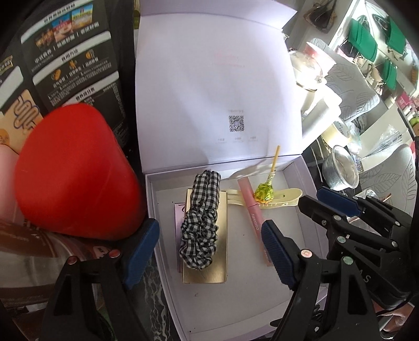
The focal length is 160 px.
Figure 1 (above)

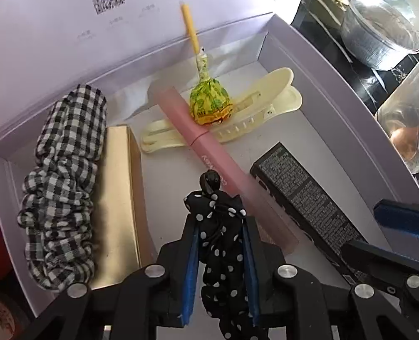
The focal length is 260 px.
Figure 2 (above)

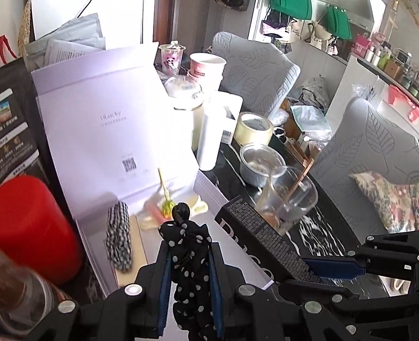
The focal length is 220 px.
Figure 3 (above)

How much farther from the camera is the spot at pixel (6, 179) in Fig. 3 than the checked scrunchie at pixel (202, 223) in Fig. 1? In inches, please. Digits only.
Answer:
2.7
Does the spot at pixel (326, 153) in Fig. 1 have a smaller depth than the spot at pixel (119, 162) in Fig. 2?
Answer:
no
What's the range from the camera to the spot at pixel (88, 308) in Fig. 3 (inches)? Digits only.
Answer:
2.4
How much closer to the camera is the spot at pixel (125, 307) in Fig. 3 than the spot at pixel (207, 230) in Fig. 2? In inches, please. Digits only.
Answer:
1.9
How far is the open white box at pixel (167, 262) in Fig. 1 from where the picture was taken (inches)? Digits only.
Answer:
7.1
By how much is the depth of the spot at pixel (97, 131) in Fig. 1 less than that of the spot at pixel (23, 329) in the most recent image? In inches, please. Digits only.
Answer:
1.1
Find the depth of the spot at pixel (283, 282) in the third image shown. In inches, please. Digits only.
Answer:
5.4
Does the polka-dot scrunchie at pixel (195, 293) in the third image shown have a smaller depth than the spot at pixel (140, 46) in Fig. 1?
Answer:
yes
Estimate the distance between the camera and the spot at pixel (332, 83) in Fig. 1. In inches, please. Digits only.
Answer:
16.0
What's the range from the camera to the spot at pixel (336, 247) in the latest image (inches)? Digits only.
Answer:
15.0
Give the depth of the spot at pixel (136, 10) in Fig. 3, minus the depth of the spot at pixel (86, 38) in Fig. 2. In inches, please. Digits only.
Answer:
22.9
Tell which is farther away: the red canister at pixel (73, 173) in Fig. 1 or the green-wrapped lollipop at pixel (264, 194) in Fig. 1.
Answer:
green-wrapped lollipop
